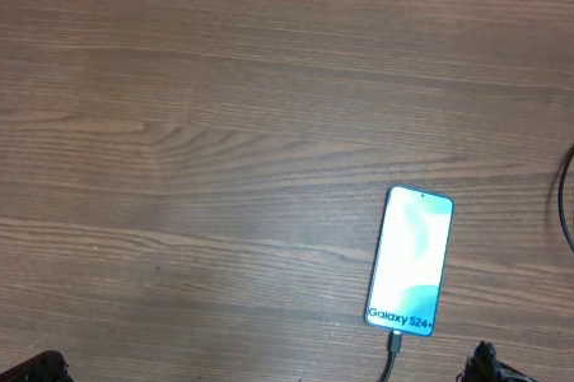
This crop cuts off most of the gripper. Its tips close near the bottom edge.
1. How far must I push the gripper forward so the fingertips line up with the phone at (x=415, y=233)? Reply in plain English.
To be level with the phone at (x=415, y=233), the gripper must still advance 339 millimetres.
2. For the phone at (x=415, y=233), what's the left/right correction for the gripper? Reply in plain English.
Measured left/right from the fingertips, the phone at (x=415, y=233) sits 157 millimetres right.
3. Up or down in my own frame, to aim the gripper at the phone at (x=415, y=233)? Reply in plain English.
In gripper coordinates, the vertical direction toward the phone at (x=415, y=233) is down.
